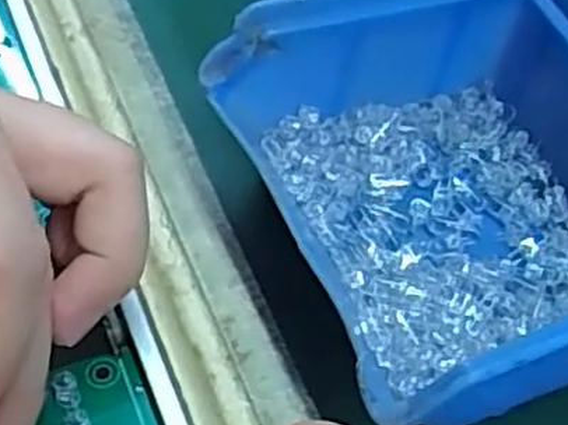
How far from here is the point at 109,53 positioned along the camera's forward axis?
0.250m

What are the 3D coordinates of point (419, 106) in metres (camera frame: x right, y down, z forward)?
(0.037, -0.029, 0.238)

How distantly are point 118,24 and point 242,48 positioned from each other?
74 millimetres

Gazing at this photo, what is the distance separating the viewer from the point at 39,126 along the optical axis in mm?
186

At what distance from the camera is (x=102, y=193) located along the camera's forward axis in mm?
186

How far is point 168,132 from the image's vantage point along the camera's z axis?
0.236 metres

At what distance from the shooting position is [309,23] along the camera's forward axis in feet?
0.667

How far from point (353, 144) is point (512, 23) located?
0.176ft

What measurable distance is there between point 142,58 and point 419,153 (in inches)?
3.34

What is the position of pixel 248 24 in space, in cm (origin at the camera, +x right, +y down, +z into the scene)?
(-0.8, -4.3, 19.9)

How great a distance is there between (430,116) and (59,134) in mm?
102

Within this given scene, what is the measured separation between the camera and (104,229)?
18.7 centimetres

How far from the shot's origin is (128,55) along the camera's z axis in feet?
0.825

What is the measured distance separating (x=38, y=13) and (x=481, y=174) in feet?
0.464

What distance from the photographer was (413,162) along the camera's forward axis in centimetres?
22.9

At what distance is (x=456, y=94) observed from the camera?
0.794ft

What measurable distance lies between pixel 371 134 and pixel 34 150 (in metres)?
0.089

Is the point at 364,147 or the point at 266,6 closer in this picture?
the point at 266,6

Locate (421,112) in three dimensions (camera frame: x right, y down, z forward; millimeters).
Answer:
(38, -27, 237)
